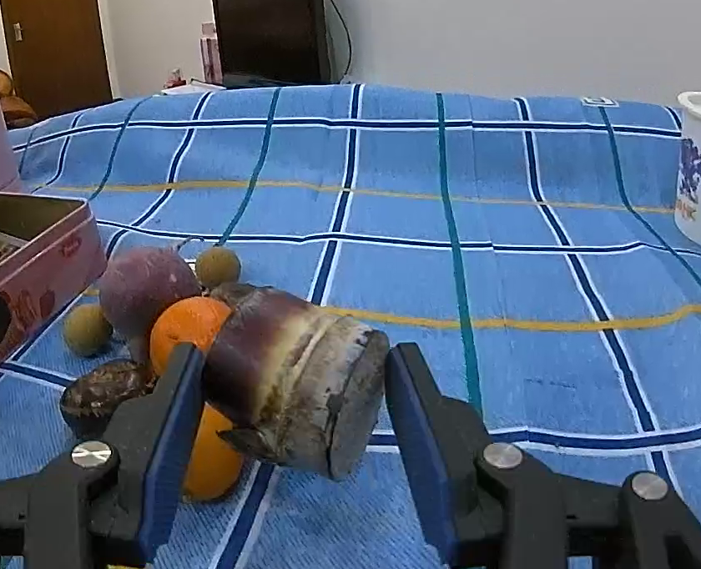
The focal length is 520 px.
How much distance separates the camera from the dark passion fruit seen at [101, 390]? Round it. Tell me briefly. The depth is 7 inches.
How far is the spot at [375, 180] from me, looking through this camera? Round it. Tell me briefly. I'd estimate 16 inches.
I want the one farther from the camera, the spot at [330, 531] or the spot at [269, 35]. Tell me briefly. The spot at [269, 35] is farther.
